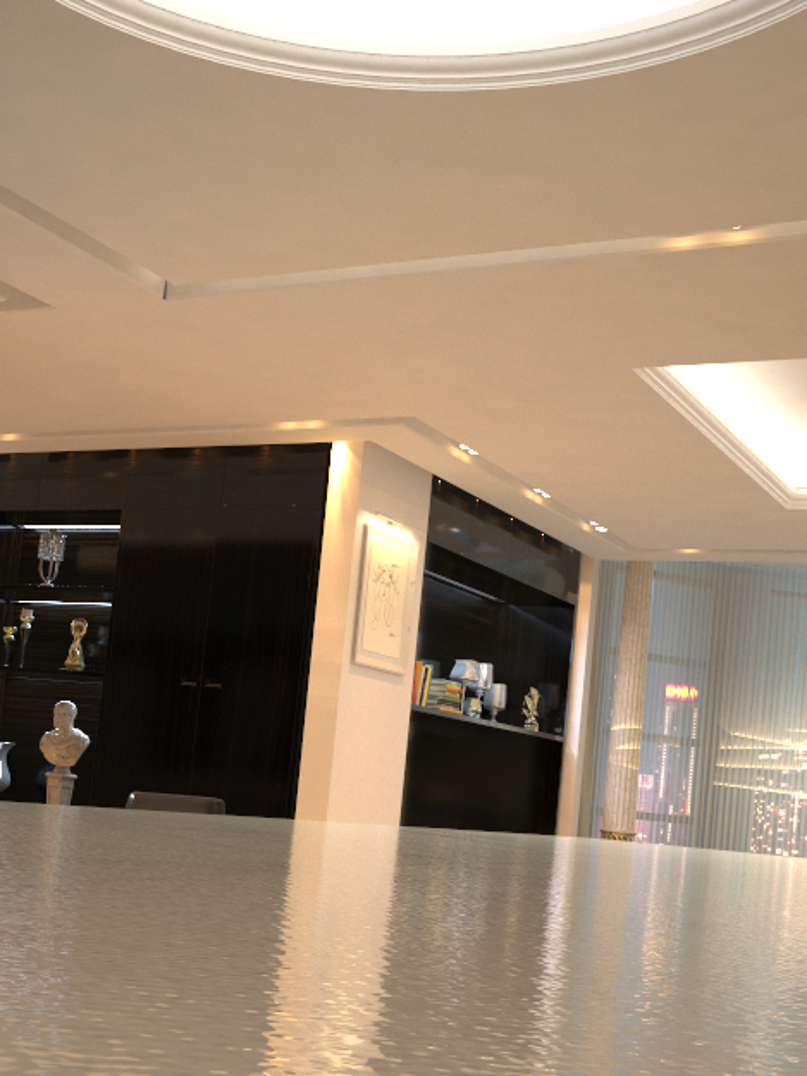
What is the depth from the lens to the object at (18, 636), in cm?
902.1
